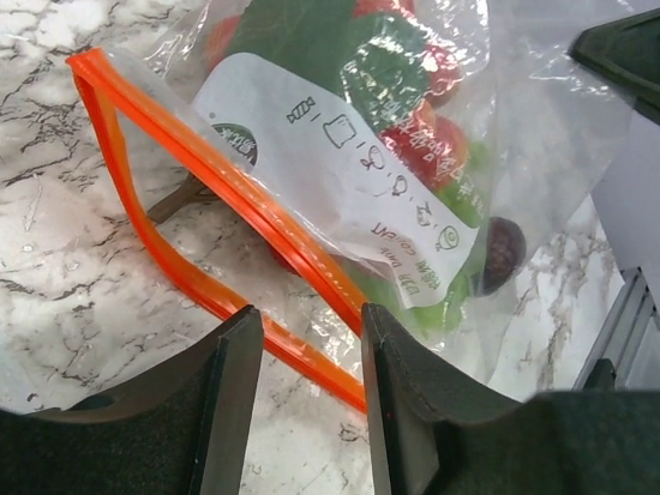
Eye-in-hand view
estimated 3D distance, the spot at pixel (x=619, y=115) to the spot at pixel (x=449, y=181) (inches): 4.7
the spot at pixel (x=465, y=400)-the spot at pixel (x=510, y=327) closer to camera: spot at pixel (x=465, y=400)
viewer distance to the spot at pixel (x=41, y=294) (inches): 5.9
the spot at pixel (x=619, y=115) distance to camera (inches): 9.4
